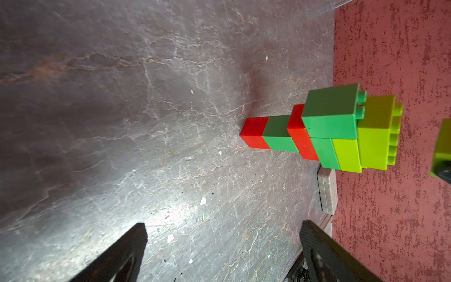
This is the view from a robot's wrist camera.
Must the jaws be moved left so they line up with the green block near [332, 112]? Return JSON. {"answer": false}
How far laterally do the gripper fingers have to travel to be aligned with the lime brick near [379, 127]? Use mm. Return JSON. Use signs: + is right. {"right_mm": 120}
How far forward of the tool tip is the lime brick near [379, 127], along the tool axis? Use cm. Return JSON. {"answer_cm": 5.0}
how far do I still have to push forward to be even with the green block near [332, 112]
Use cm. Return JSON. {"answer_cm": 6.5}
